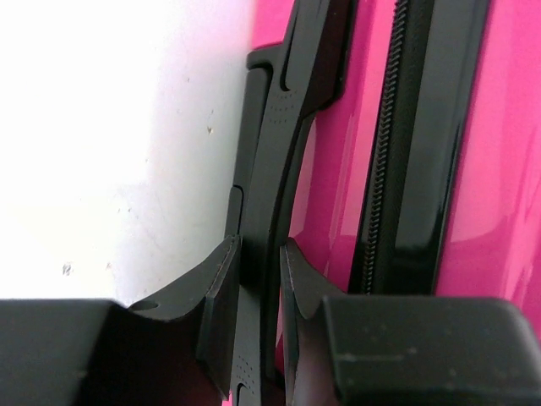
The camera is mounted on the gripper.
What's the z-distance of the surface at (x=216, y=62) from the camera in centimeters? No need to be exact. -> 17 cm
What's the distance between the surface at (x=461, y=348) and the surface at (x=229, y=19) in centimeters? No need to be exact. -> 18 cm
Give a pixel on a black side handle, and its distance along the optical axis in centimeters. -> (x=275, y=161), 13 cm
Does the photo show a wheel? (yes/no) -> no
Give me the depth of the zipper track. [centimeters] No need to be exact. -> 12 cm
